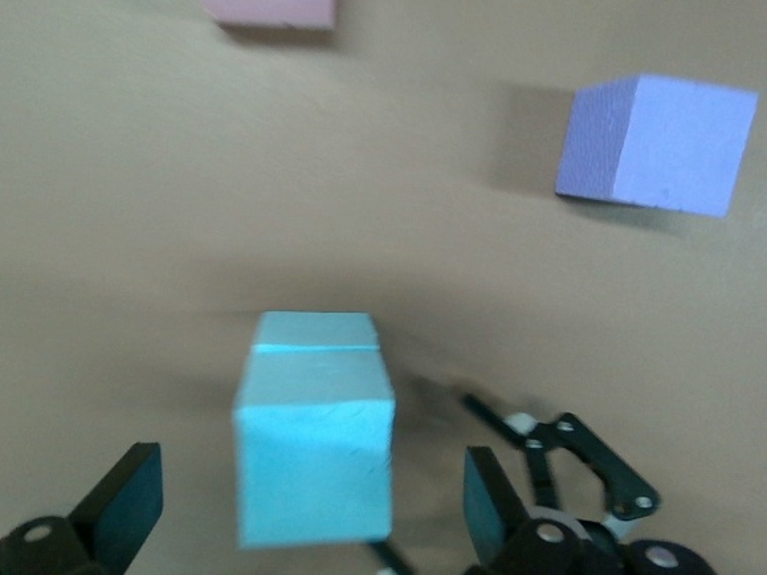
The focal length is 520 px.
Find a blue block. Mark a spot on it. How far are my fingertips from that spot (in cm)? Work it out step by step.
Where the fingertips would meet: at (315, 456), depth: about 16.4 cm
Blue block: at (653, 141), depth: about 24.0 cm
Forward = object depth - fingertip depth = 24.0 - 16.4 = 7.6 cm
Right of the fingertips: about 15.5 cm
Down from the fingertips: about -12.0 cm
Straight-line distance = sqrt(forward^2 + right^2 + down^2) = sqrt(7.6^2 + 15.5^2 + (-12.0)^2) = 21.0 cm
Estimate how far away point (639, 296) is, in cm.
31.8
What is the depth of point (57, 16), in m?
0.269
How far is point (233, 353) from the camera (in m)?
0.309
